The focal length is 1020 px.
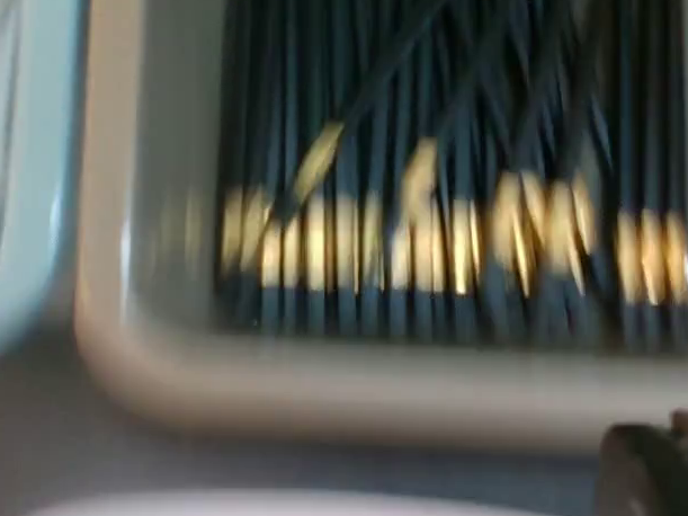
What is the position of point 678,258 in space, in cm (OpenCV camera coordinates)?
(10.8, 0.0, 33.8)

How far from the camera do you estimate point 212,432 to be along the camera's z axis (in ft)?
1.130

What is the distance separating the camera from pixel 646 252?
0.339 m

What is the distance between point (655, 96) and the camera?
0.350 meters

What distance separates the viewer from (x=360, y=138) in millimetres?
347

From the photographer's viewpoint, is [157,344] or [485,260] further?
[485,260]

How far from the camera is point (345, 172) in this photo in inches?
13.46

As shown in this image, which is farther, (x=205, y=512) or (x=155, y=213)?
(x=205, y=512)

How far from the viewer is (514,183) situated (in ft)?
1.126

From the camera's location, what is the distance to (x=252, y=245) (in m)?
0.340

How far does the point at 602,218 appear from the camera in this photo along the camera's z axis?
345 mm

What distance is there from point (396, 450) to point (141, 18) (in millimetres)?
168

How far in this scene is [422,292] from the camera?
0.342 m

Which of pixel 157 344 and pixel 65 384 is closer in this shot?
pixel 157 344

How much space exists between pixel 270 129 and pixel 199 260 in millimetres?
54

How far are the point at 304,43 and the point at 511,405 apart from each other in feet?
0.515

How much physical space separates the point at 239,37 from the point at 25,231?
124mm

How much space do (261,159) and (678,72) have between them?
0.144 meters

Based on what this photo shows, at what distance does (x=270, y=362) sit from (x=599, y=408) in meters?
0.081

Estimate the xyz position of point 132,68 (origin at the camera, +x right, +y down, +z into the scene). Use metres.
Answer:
(-0.056, -0.050, 0.266)

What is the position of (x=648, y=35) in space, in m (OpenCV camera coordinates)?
(0.104, -0.076, 0.355)
